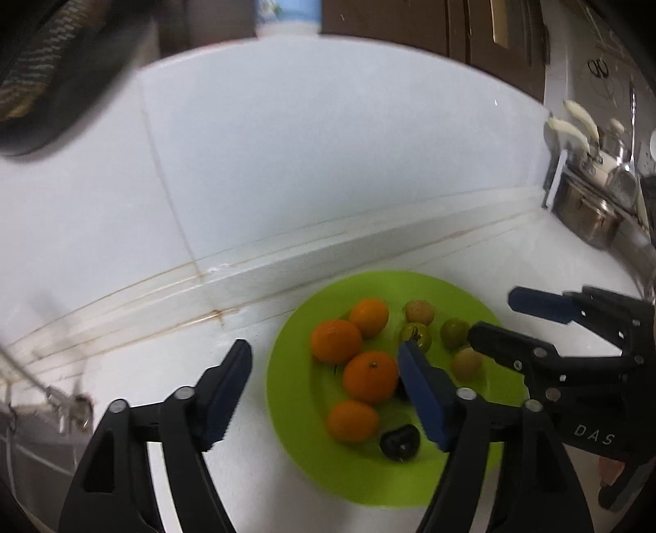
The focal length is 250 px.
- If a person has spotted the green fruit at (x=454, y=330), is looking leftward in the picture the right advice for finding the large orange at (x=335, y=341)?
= yes
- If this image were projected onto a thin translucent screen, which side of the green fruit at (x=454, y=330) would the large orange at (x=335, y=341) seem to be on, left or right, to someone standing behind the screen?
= right
